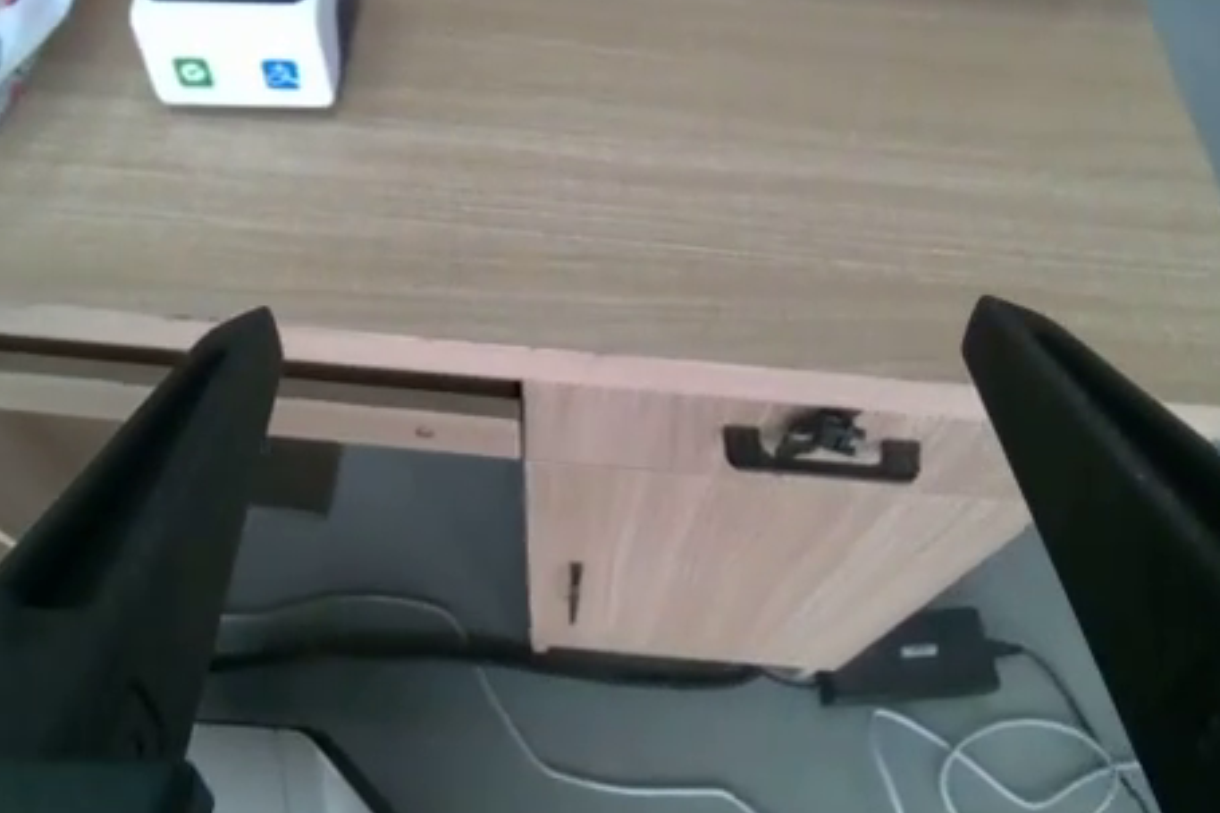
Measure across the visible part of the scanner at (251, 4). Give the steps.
Real size: about 11.2 cm
Edge pixels: (132, 4), (355, 4)
Size in the image = 355 - 132 = 223 px
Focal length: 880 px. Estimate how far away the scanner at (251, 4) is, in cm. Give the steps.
Depth = focal length * real size / size in the image = 880 * 11.2 / 223 = 44.2 cm
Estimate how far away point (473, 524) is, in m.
1.089
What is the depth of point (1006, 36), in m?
0.514
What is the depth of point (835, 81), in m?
0.488
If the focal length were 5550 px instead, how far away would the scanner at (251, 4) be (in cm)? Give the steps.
Depth = focal length * real size / size in the image = 5550 * 11.2 / 223 = 278.7 cm
